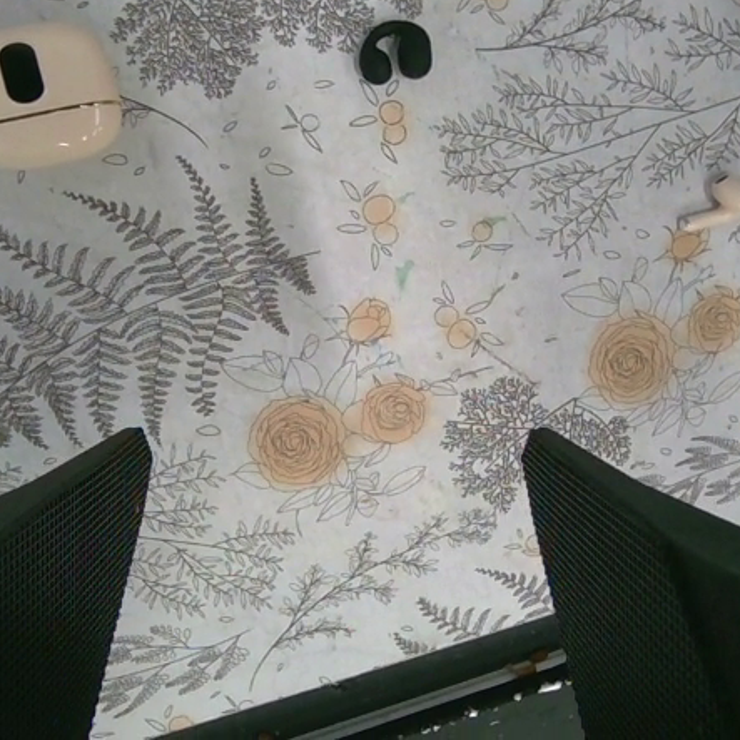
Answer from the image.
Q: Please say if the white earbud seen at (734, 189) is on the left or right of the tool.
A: Pretty sure it's right.
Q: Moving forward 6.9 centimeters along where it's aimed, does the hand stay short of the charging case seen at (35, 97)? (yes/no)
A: yes
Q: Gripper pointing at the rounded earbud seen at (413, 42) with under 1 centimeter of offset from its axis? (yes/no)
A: no
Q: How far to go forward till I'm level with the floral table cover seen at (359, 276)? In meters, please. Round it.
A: Still 0.12 meters.
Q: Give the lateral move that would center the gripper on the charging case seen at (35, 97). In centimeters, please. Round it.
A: Around 10 centimeters left.
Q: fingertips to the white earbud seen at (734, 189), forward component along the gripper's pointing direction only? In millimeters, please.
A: It's 153 millimeters.
